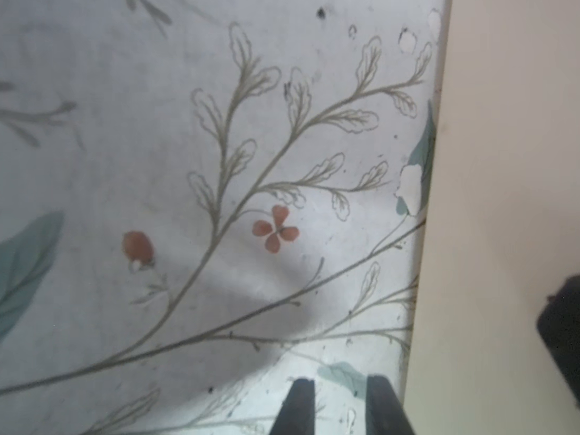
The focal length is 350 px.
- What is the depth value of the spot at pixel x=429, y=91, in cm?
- 10.9 cm
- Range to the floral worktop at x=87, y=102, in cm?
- 8.1 cm
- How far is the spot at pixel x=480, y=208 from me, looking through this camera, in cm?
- 10.7 cm
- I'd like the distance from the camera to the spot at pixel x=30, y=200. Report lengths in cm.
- 8.2 cm
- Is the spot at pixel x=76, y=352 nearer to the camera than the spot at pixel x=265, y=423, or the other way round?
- the spot at pixel x=76, y=352
